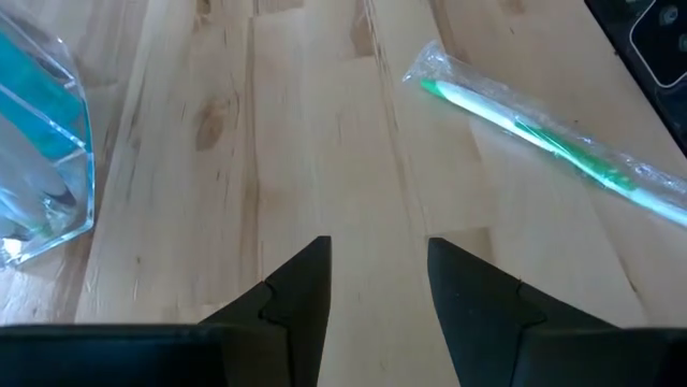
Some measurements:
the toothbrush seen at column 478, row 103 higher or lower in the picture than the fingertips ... higher
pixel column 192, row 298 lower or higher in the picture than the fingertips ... lower
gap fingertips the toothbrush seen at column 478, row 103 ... 122mm
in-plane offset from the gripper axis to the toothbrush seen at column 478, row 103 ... 62mm right / 38mm up
